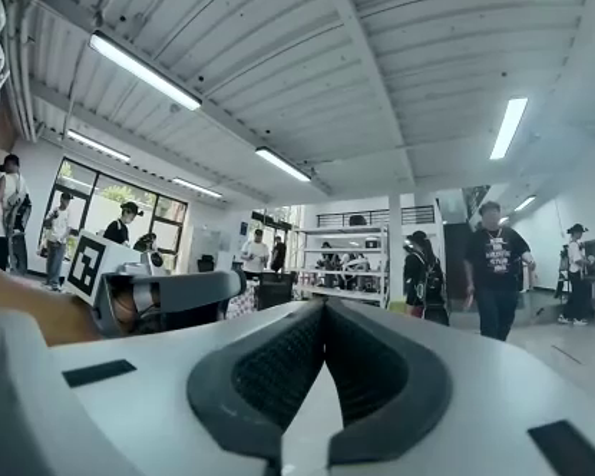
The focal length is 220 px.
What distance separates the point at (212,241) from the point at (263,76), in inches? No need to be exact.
Roughly 201 in.
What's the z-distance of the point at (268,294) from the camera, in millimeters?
3250 mm.
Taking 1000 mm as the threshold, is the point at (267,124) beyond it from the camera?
Yep.
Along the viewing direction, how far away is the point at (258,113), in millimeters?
I'd say 2558 mm.
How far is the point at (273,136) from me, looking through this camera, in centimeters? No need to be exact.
Depth: 307 cm.
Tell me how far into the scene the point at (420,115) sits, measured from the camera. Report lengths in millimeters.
Somewhere near 2155 mm.
